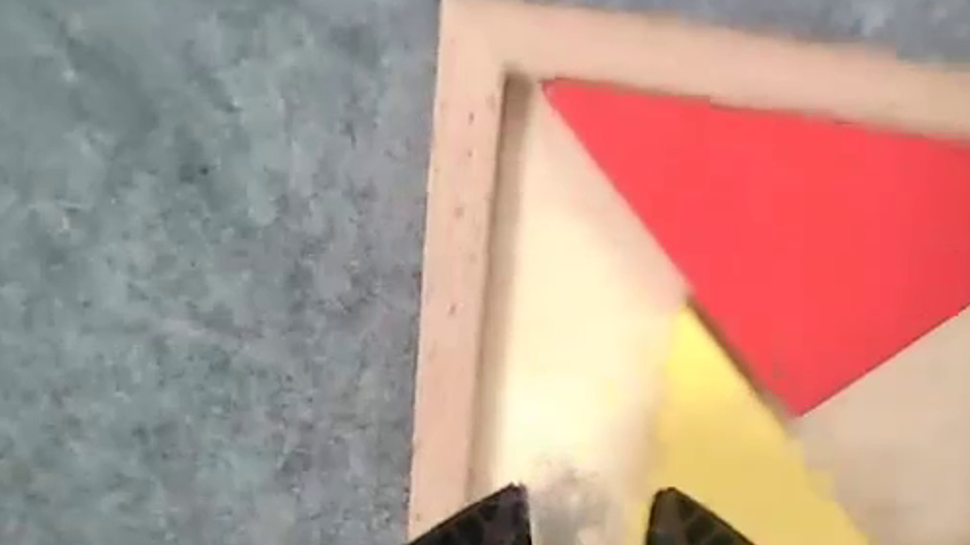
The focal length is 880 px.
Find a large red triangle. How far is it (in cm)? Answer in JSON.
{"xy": [829, 241], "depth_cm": 14.6}
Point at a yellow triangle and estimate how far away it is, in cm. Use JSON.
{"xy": [726, 450], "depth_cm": 16.1}
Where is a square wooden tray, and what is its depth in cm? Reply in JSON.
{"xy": [536, 359], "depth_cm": 15.6}
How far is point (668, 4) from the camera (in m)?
0.137
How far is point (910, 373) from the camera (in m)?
0.159
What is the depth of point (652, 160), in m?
0.140
